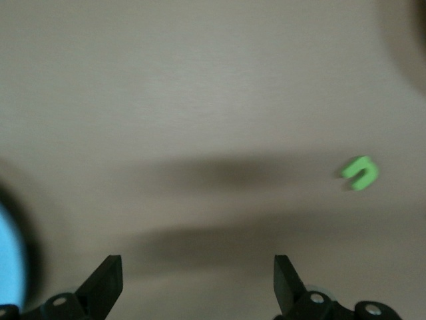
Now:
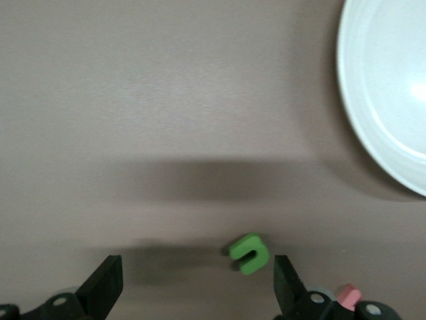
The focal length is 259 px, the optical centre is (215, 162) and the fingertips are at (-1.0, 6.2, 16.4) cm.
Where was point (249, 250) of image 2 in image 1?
[359, 169]
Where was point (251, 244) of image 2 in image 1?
[360, 163]
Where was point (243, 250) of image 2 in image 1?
[355, 169]
